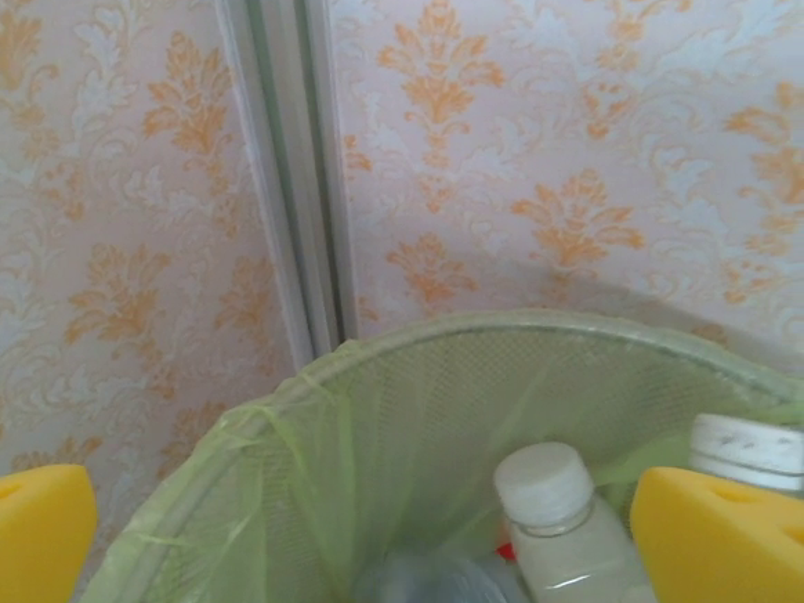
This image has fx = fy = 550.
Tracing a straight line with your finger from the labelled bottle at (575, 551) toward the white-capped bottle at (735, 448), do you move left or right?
Right.

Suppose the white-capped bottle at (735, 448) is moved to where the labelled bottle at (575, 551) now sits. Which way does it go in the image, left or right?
Left.

